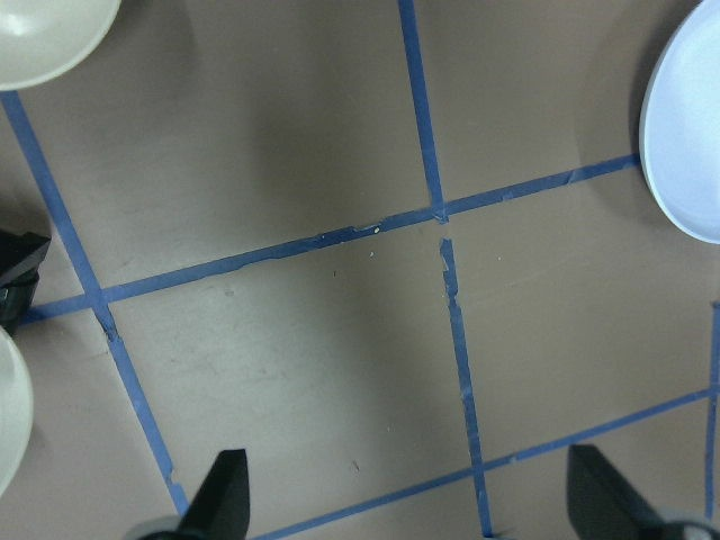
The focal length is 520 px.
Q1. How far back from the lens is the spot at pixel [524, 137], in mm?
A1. around 369 millimeters

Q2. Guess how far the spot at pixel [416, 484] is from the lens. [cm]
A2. around 44.7 centimeters

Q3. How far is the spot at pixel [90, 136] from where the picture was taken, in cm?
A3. around 30.9 centimeters

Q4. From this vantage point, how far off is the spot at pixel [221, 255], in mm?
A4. around 348 millimeters

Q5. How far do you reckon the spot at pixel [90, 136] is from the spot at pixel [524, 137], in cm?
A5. around 28.3 centimeters

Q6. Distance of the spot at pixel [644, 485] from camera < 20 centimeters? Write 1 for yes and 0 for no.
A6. 0

